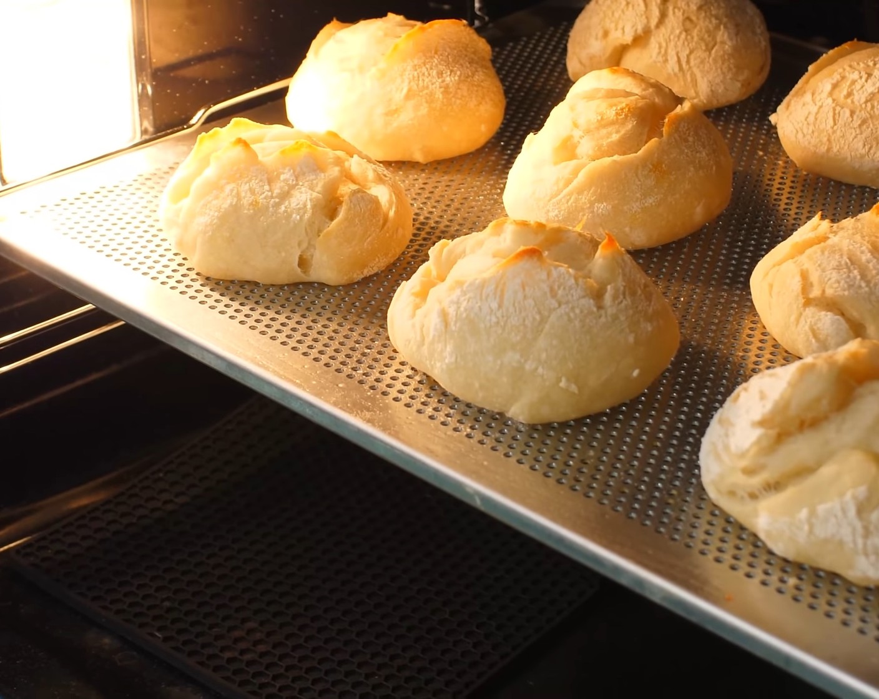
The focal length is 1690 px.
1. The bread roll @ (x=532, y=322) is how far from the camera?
0.55 meters.
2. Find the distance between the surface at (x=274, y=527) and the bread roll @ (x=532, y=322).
0.16 meters.
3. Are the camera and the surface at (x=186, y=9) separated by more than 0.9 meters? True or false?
False.
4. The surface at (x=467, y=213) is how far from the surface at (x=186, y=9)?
0.14 meters.
